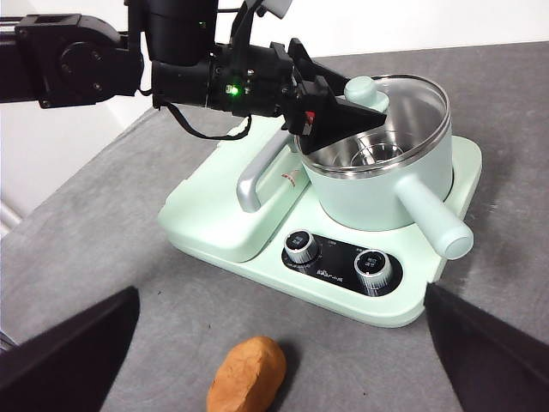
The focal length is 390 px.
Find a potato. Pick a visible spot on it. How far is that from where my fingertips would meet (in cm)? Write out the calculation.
Where the fingertips would meet: at (284, 297), depth: about 12.3 cm
Potato: at (247, 375), depth: about 36.2 cm
Forward = object depth - fingertip depth = 36.2 - 12.3 = 23.9 cm
Right of the fingertips: about -3.3 cm
Down from the fingertips: about 12.9 cm
Straight-line distance = sqrt(forward^2 + right^2 + down^2) = sqrt(23.9^2 + (-3.3)^2 + 12.9^2) = 27.4 cm
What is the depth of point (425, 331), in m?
0.378
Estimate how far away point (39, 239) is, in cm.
75.1
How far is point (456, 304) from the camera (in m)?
0.105
